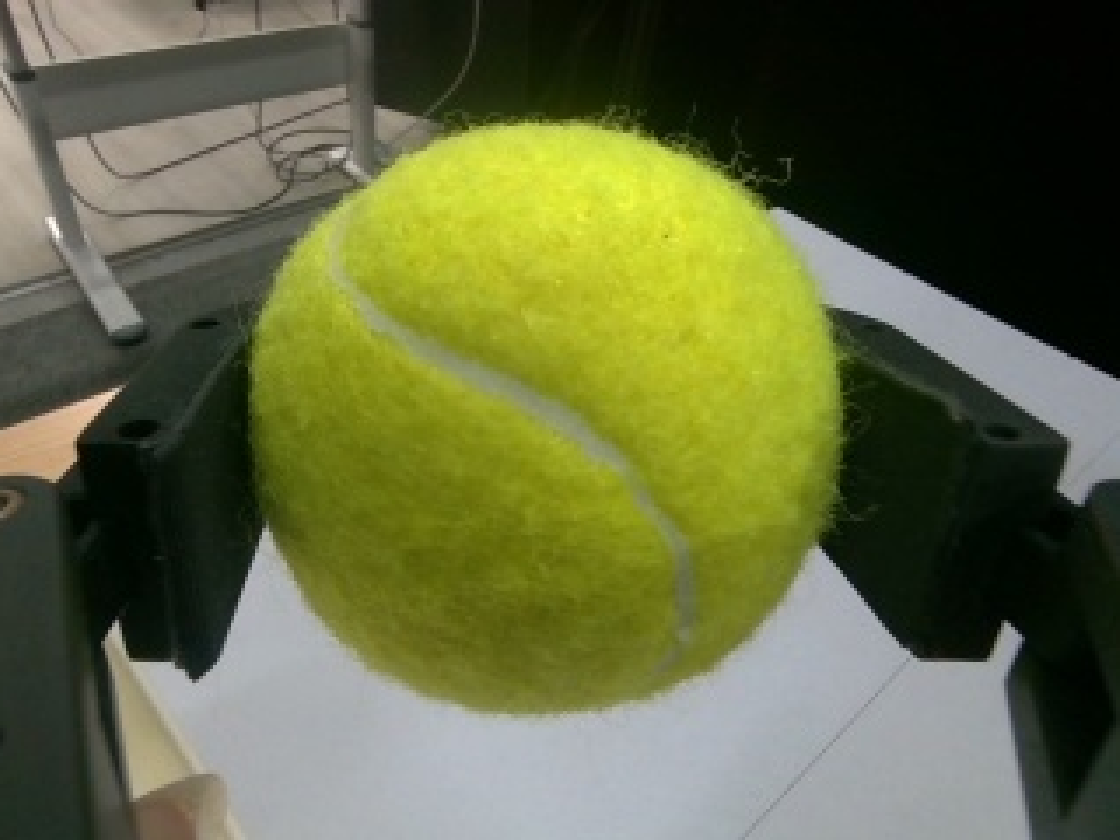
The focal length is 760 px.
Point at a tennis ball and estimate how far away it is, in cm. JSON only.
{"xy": [547, 386], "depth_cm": 7.0}
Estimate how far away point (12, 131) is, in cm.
216.5
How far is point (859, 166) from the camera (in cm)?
126.1
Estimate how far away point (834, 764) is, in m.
0.305
